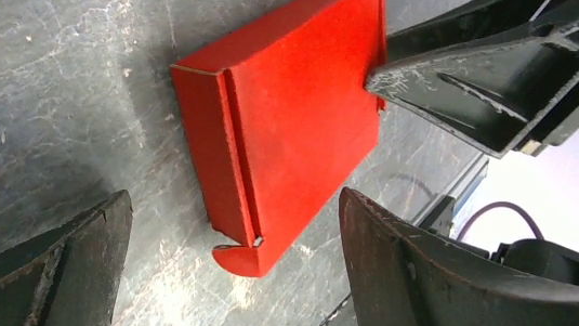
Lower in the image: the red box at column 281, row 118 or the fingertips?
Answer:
the fingertips
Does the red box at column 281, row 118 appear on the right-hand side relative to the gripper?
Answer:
yes
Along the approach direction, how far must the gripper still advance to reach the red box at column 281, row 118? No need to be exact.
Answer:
4 cm
